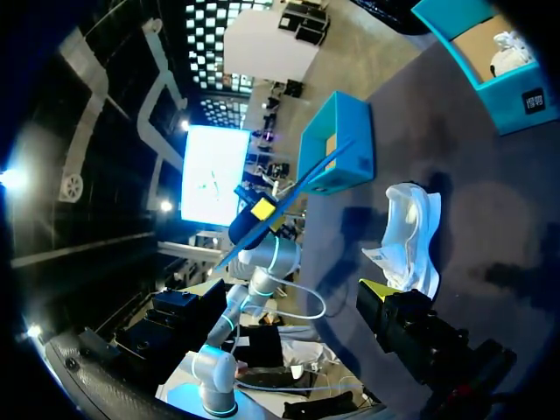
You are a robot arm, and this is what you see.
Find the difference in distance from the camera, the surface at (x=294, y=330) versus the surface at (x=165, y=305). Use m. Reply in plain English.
The distance from the camera to the surface at (x=294, y=330) minus the distance to the surface at (x=165, y=305) comes out to 1.2 m.
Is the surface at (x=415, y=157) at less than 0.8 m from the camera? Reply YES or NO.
YES.
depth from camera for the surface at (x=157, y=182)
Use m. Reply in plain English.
The surface at (x=157, y=182) has a depth from the camera of 4.7 m.
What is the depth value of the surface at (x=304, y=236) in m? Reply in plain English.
The surface at (x=304, y=236) appears at a camera distance of 1.1 m.
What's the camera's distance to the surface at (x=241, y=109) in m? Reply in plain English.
Relative to the camera, the surface at (x=241, y=109) sits at a depth of 5.8 m.
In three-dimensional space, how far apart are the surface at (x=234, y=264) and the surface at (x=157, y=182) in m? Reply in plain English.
From the surface at (x=234, y=264) to the surface at (x=157, y=182) it is 4.1 m.
